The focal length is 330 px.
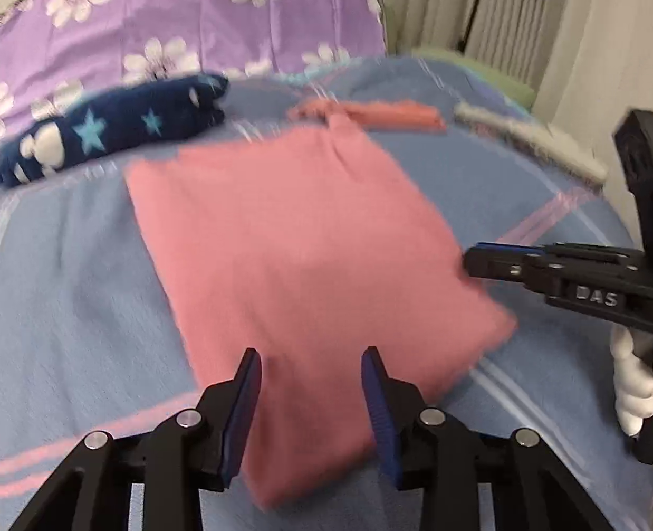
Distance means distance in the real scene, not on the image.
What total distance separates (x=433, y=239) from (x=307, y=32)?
1.097 meters

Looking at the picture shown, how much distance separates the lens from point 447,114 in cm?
66.7

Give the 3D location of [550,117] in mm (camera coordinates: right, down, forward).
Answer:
(788, -521, 849)

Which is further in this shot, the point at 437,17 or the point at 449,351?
the point at 437,17

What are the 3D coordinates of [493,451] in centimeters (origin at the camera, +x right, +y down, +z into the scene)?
(4.3, 4.6, 6.4)

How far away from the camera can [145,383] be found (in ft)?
0.459

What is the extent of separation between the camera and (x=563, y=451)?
0.135 meters

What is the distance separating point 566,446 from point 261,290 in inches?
8.29

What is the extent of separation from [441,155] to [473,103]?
20.75 inches

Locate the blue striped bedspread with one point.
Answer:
(28, 274)

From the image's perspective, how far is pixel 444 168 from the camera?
0.349 meters

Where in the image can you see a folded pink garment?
(307, 248)

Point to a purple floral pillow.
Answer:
(191, 31)

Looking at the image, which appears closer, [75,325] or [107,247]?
[75,325]

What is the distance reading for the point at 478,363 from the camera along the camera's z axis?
18.1cm

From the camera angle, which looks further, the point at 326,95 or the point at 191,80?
the point at 326,95

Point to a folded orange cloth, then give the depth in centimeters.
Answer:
[371, 113], 41.2 centimeters

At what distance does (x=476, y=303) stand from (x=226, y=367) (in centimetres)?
15.4

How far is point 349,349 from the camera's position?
155 mm

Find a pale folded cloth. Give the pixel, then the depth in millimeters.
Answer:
(529, 142), 405 millimeters

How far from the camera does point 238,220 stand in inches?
8.13

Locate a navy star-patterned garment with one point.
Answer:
(107, 137)

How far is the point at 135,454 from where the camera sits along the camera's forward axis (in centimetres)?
6.0
